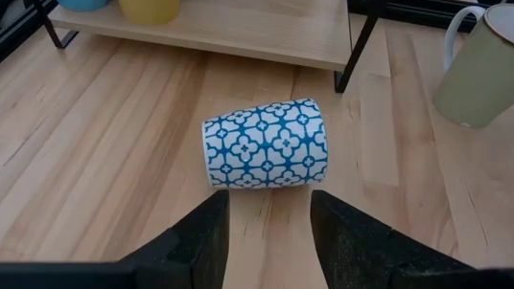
Where is the wooden board at (277, 21) vertically in the frame compared to the blue-and-white patterned mug at (265, 141), up or down?
Answer:
Up
To get the blue-and-white patterned mug at (265, 141) onto the cream mug at (499, 68), is the required image direction down or up?
Answer:
Up
Is 40 cm forward too short, in the sense that the gripper's fingertips would stop short of the blue-and-white patterned mug at (265, 141)?
Answer:
Nope
Would a 40 cm advance along the gripper axis move the fingertips beyond the level of the cream mug at (499, 68)?
Answer:
Yep
Assuming the gripper stays put, which way should the cream mug at (499, 68) be moved to align with it? Answer left or right.
Answer:
Left
